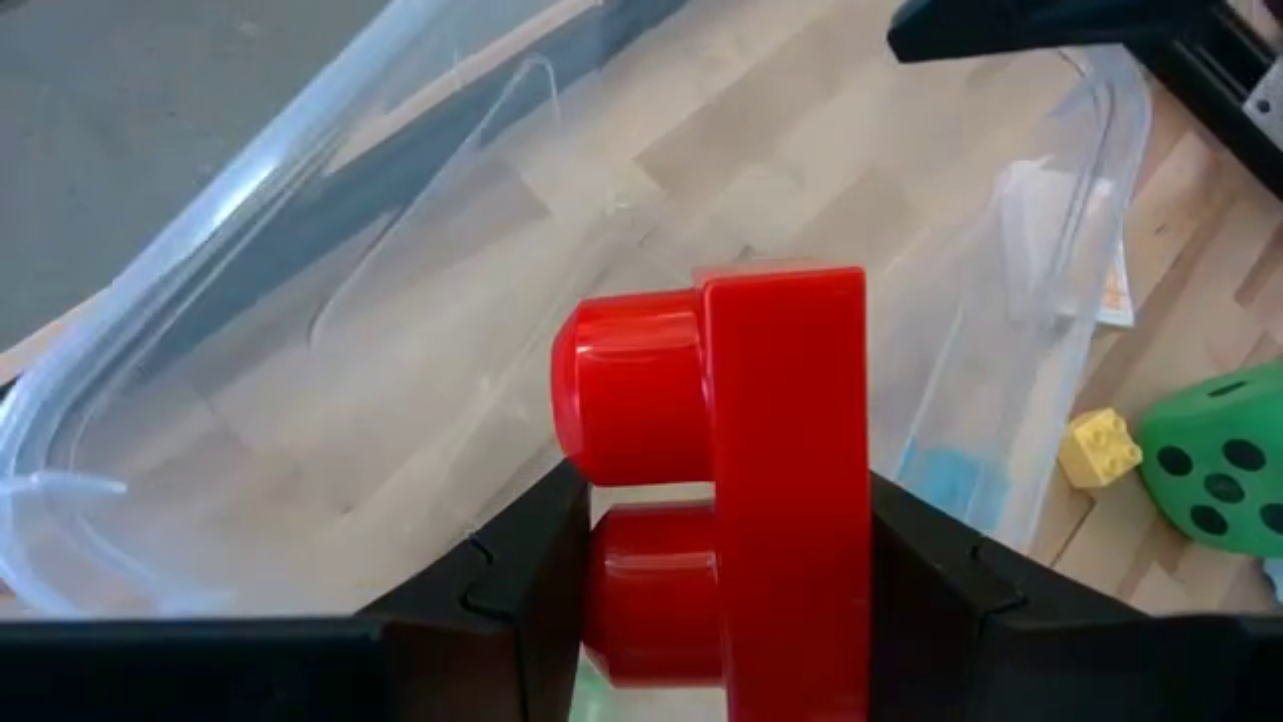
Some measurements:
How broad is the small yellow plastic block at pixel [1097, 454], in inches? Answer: 1.4 in wide.
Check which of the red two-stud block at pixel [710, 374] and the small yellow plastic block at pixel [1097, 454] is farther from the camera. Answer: The small yellow plastic block is deeper.
